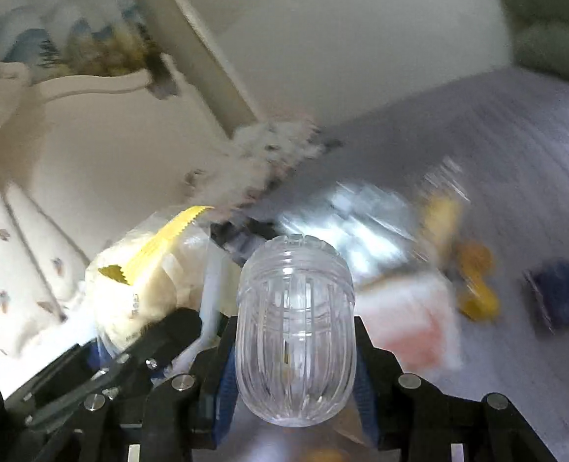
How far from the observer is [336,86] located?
46.98 inches

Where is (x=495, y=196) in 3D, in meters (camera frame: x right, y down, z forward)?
(0.296, -0.053, 0.349)

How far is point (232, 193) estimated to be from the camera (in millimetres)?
906

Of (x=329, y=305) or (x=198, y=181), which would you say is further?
(x=198, y=181)

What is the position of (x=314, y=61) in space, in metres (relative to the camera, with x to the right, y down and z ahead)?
(0.125, -0.731, 1.150)

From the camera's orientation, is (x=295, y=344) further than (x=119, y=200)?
No

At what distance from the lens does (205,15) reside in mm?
1126

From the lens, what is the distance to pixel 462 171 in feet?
1.453

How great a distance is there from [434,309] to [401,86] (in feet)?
3.770

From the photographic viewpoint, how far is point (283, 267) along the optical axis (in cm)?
10.5

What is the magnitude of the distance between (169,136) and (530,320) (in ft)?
4.096

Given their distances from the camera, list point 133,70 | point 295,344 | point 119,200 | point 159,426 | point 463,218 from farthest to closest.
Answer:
point 133,70 > point 119,200 > point 463,218 > point 295,344 > point 159,426

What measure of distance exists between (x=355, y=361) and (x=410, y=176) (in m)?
0.510

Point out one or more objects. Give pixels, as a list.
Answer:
- dark blue packet (565, 294)
- silver bag (348, 221)
- clear ribbed jar (297, 339)

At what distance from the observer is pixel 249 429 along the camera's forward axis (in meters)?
0.270

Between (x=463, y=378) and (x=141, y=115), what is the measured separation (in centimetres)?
122.6

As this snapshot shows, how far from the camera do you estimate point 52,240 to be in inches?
23.93

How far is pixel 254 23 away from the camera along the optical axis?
1.107 m
